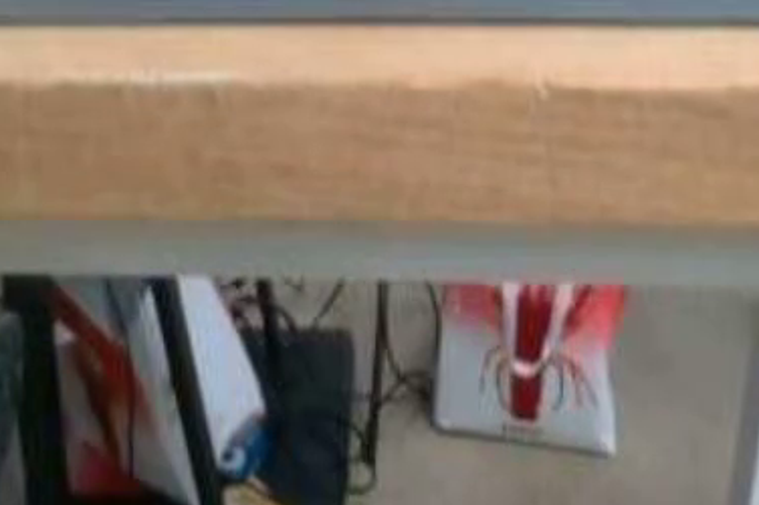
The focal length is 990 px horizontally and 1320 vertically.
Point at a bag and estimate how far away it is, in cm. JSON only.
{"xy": [525, 348], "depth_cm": 148.2}
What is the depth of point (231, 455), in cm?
134.0
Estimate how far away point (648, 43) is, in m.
0.181
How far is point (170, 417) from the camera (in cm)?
113.2
